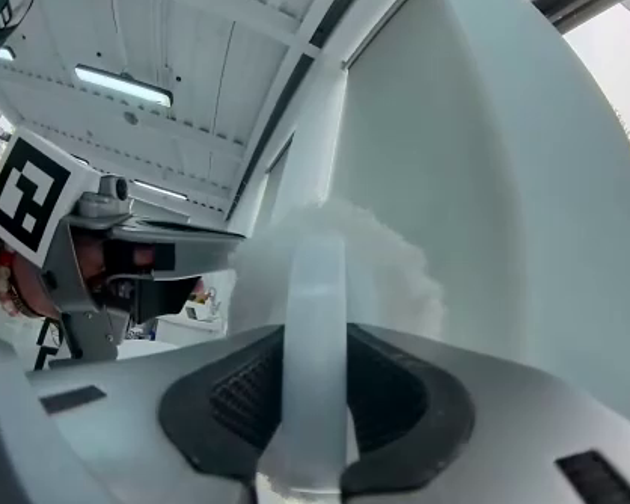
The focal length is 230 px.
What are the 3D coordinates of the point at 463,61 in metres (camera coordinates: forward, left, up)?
(0.388, -0.380, 0.469)

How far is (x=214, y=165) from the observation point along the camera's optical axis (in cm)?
312.5

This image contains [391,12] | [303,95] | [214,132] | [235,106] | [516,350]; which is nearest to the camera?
[516,350]

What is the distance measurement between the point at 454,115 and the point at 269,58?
1690 millimetres

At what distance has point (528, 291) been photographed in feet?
0.841

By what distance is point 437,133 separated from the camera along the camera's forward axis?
45.9 cm

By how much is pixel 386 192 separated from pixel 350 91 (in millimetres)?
797

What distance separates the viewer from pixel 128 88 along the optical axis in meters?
1.355

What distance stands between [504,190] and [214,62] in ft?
7.292

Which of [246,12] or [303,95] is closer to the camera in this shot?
[246,12]

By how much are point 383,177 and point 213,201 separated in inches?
167.42

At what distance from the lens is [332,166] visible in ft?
3.254

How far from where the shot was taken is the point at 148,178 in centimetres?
336.6

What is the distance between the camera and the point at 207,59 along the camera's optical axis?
1.426 meters

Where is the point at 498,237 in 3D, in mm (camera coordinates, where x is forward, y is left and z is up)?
(312, -298, 13)

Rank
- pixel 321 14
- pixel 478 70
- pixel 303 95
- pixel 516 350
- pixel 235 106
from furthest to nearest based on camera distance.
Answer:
1. pixel 235 106
2. pixel 303 95
3. pixel 321 14
4. pixel 478 70
5. pixel 516 350

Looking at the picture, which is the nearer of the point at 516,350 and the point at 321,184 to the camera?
the point at 516,350

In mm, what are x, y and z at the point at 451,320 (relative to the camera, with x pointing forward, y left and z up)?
(365, -235, -127)

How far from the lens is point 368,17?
78.8 centimetres

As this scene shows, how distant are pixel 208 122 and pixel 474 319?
289.0 cm

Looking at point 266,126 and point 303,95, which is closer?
point 303,95

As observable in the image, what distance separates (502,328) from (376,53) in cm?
121.6

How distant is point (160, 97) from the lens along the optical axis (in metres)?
1.502
